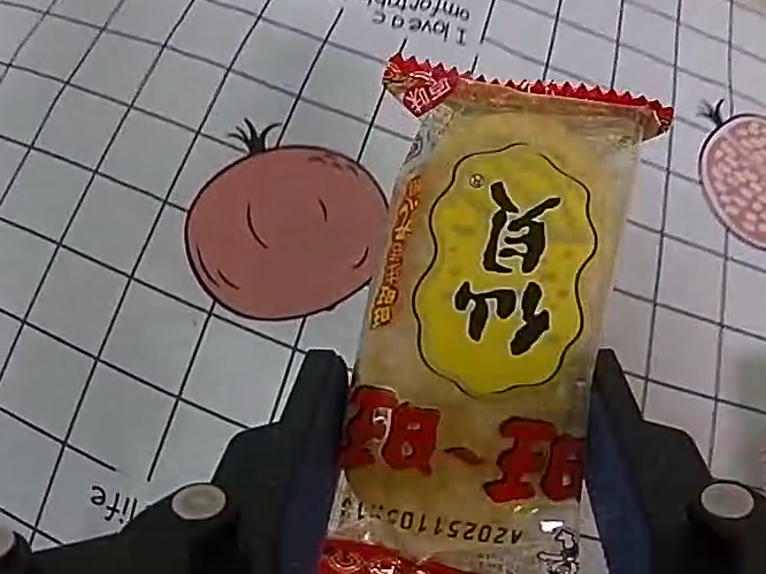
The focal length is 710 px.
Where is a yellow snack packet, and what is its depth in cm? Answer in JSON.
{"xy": [511, 194], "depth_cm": 11.8}
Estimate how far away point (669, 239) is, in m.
0.262
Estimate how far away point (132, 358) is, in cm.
20.0
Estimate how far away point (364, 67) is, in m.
0.269
